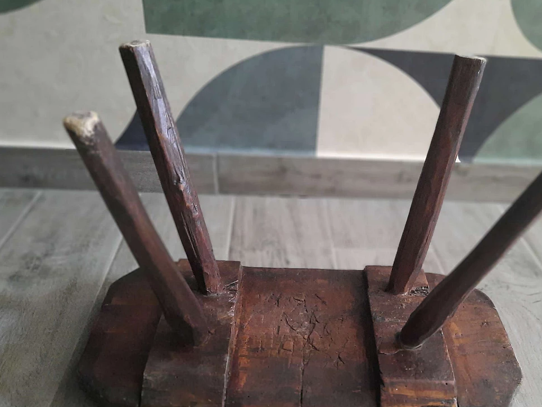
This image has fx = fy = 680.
To pick up the tapered wooden leg at (171, 161), how wide is it across?
A. 31 millimeters
B. 15 millimeters
C. 64 millimeters
A
Quick question, how long is the tapered wooden leg at (171, 161)?
A. 140 millimeters
B. 293 millimeters
C. 67 millimeters
D. 611 millimeters
B
